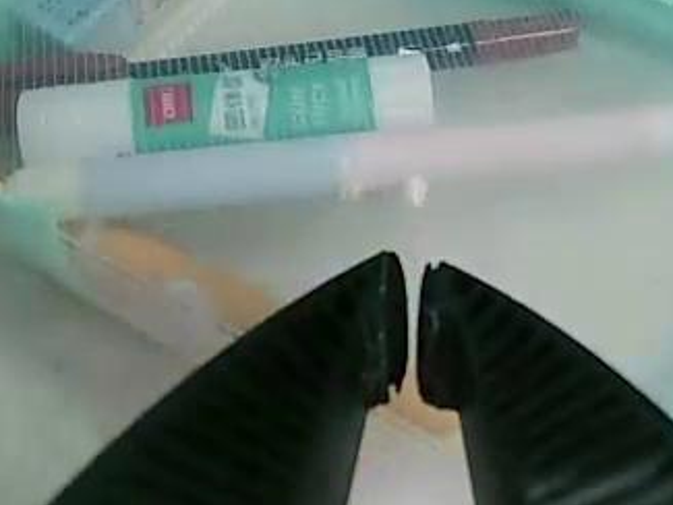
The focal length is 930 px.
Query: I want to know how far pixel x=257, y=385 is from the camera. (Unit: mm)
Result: I'd say 109 mm.
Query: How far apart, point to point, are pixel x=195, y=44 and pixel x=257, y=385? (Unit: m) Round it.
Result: Somewhere around 0.17 m.
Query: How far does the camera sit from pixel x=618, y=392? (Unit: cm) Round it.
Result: About 10 cm.
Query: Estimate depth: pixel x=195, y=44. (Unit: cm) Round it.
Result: About 26 cm from the camera.
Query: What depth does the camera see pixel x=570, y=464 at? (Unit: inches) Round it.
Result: It's roughly 4 in from the lens.
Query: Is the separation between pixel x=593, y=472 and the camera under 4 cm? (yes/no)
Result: no
